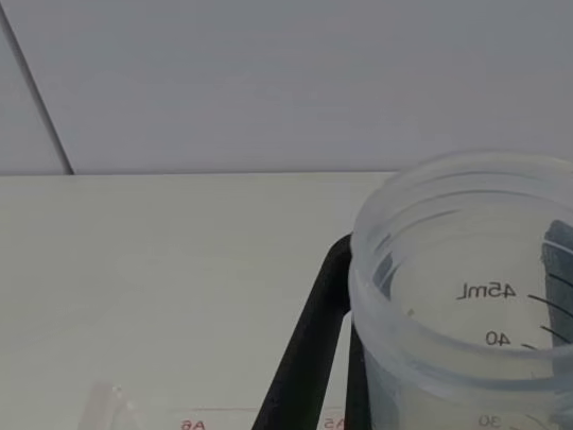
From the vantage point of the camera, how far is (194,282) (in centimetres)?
32.1

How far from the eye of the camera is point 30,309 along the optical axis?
0.320 metres

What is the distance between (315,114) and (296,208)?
0.047m

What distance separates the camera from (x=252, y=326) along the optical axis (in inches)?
11.74

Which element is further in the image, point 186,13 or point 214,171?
point 214,171

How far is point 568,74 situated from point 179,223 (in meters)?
0.199

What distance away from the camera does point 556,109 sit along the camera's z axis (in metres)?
0.321

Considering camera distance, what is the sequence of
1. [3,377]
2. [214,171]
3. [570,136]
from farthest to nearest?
[214,171] > [570,136] > [3,377]

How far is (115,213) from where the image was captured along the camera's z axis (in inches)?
14.16

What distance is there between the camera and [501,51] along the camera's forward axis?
30.6 cm

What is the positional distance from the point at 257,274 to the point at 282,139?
0.073m

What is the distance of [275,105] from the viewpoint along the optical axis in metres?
0.339

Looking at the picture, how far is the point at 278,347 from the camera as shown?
28.8 cm

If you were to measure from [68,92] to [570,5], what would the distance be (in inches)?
9.13

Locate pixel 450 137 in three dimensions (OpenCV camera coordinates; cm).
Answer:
(8.3, -3.9, 34.0)

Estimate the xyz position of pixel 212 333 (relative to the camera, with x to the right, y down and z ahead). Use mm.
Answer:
(-30, 51, 298)

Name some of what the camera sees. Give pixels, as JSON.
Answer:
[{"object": "yellow tube", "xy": [499, 364]}]

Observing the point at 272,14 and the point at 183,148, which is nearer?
the point at 272,14
